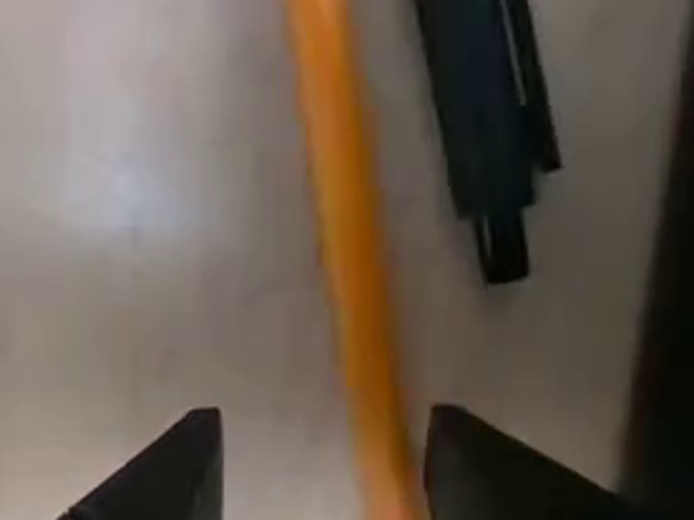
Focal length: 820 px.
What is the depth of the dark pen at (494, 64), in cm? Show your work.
Real size ≈ 1.4 cm
Opposite edges: (430, 77), (536, 57)
Size in pixels = √((536 − 430)² + (77 − 57)²) = 108 px
Distance from the camera = focal length × real size ÷ size in pixels = 820 × 1.4 ÷ 108 = 10.6 cm
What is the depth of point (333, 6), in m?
0.10
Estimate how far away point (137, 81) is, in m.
0.11
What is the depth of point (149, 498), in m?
0.08
